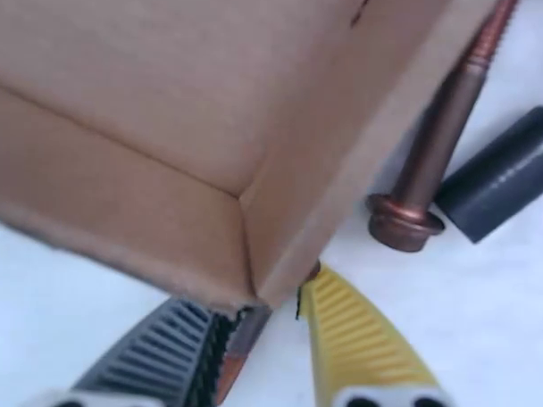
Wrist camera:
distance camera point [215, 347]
Roughly 9.6 centimetres from the viewpoint.

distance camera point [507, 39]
Roughly 10.3 centimetres from the viewpoint.

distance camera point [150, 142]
Roughly 10.9 centimetres from the viewpoint.

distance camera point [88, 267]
Roughly 12.5 centimetres from the viewpoint.

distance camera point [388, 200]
Roughly 10.3 centimetres from the viewpoint.

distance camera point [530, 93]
Roughly 10.8 centimetres from the viewpoint.

